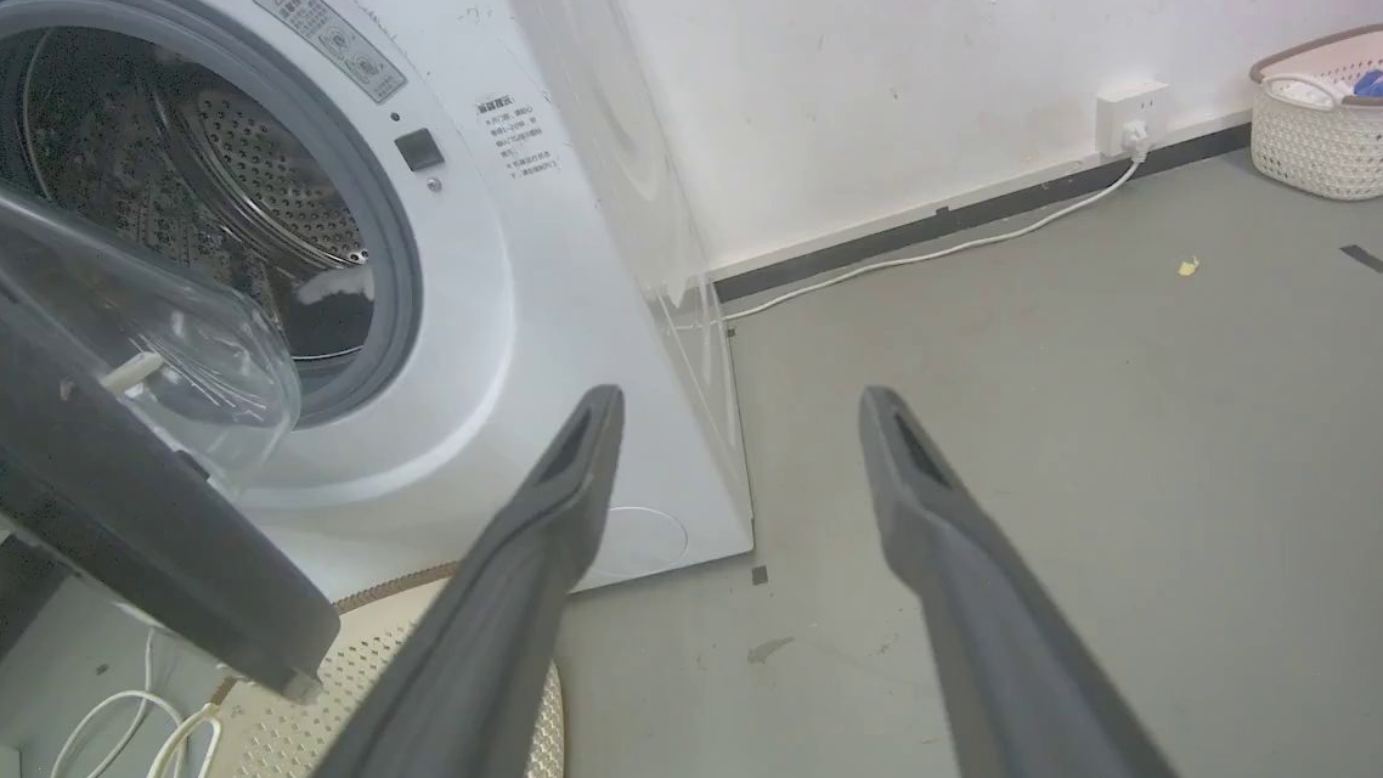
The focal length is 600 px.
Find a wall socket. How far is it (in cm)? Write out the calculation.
Location: (1130, 102)
Edge pixels: (1097, 125), (1171, 111)
Span in pixels = sqrt((1171 - 1097)^2 + (125 - 111)^2) = 75 px
True span ≈ 10.7 cm
Depth = focal length * true span / span in pixels = 600 * 10.7 / 75 = 85.6 cm
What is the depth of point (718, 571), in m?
0.651
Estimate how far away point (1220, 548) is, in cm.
51.2
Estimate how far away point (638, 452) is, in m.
0.517
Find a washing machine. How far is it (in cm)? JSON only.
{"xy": [342, 114], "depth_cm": 36.1}
